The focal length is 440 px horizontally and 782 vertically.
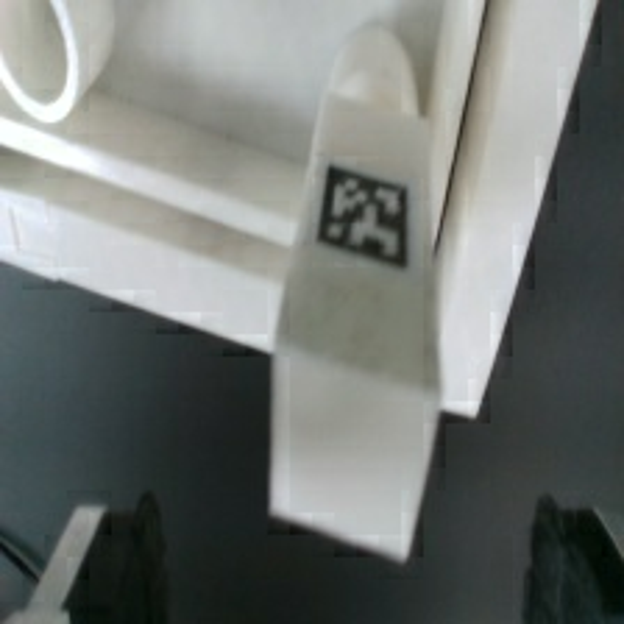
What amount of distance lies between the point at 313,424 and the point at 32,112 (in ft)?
0.421

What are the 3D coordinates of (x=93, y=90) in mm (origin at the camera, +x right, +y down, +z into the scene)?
(-87, -47, 172)

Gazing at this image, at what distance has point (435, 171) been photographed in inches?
5.69

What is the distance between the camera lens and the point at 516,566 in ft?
0.799

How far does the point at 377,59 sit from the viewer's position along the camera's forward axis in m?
0.142

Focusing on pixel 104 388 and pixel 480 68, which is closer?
pixel 480 68

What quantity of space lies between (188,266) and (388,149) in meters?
0.087

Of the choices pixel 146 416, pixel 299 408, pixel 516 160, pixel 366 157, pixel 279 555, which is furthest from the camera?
pixel 279 555

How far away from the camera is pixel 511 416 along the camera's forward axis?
8.23 inches

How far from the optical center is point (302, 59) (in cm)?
16.5

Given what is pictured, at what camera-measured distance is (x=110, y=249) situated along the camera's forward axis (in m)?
0.170

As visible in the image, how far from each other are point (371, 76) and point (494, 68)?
0.036 meters

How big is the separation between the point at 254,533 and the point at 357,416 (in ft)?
0.659

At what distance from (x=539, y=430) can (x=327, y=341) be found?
0.168 m

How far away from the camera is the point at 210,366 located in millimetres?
225

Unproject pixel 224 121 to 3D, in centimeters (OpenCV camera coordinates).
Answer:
(-3.7, -4.2, 17.7)

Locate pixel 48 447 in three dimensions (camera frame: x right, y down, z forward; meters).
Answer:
(-0.161, 0.047, 0.265)

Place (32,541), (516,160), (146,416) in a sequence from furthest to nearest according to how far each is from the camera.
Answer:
(32,541) > (146,416) > (516,160)

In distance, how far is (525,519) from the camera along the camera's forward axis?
9.07 inches

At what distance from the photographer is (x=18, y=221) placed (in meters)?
0.172

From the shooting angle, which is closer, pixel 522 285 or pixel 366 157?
pixel 366 157

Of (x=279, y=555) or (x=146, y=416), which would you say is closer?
(x=146, y=416)

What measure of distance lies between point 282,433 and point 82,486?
0.238 meters
